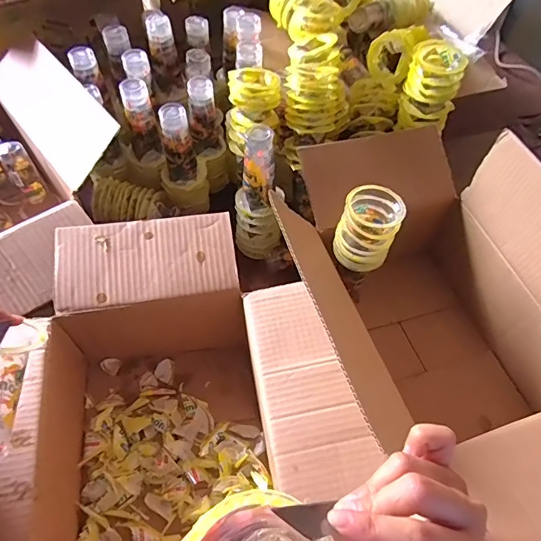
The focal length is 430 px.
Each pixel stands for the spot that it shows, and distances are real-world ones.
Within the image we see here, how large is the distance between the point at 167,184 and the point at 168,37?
24.3 cm

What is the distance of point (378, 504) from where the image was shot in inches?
7.66

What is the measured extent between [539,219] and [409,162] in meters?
0.209

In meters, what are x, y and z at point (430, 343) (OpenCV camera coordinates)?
(0.251, 0.117, 0.658)

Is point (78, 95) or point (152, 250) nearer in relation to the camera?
point (152, 250)

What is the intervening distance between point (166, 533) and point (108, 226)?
1.289 ft

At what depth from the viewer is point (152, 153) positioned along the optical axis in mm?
762

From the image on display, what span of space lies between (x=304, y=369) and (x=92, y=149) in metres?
0.442

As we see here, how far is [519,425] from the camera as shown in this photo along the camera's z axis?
45.9 cm

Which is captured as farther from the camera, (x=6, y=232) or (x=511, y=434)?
(x=6, y=232)

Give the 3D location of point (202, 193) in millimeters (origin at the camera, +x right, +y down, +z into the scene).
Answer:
(-119, -132, 785)

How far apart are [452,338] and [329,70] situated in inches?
17.52

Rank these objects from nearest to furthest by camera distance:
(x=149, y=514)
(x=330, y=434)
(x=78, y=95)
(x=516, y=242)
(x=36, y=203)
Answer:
(x=330, y=434)
(x=149, y=514)
(x=516, y=242)
(x=78, y=95)
(x=36, y=203)

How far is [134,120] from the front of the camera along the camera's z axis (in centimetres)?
70.9

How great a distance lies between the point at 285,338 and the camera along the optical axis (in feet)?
1.667

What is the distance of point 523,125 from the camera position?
100.8 cm

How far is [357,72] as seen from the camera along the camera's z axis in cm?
80.0

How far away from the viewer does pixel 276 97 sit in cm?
68.2

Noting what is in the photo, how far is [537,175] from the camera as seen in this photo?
54.7 centimetres

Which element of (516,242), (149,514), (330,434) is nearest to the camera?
(330,434)

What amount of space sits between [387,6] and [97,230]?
27.10 inches

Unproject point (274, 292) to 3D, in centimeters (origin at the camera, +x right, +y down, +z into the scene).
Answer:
(0.5, 3.1, 54.9)

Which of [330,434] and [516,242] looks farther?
[516,242]
